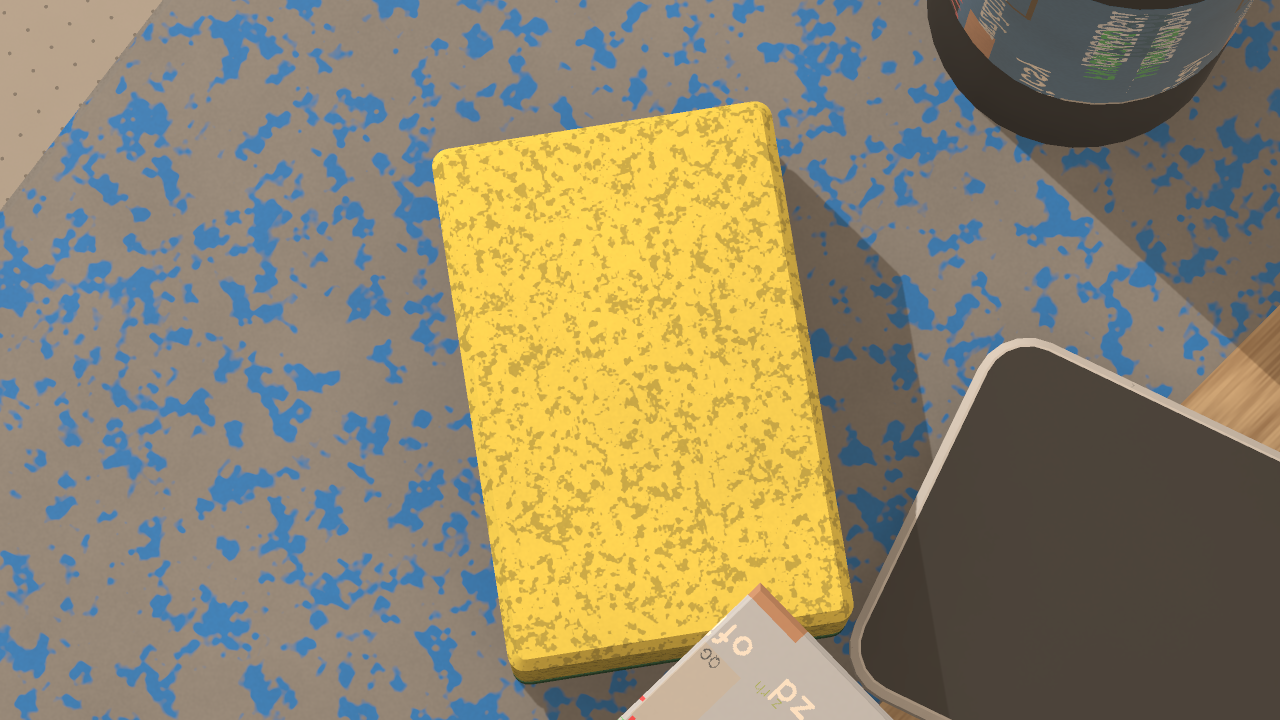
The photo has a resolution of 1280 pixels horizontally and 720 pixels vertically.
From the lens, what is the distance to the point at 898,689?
2.713 ft

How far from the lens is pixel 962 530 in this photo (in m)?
0.832

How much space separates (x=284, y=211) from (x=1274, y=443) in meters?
0.199

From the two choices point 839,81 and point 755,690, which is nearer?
point 755,690

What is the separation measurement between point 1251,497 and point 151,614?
214mm

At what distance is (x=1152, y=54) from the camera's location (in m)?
0.773

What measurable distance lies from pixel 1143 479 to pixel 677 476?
3.69 inches

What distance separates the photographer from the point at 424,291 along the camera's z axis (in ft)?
2.781

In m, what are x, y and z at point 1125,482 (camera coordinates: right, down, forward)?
(0.094, 0.024, 0.833)

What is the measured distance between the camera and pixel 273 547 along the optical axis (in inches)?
33.05

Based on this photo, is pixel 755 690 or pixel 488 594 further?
pixel 488 594

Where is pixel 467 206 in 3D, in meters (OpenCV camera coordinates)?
(-0.033, -0.029, 0.816)

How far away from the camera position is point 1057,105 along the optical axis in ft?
2.686

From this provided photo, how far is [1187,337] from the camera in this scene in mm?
846

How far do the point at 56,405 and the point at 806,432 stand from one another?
0.490 feet

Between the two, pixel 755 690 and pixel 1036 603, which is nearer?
pixel 755 690

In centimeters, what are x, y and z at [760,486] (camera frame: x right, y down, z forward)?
(2.3, 2.4, 80.8)

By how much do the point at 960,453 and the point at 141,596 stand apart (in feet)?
0.529

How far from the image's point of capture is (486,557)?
2.754 ft

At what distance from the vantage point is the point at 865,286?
84.8cm

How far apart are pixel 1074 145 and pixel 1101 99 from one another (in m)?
0.042
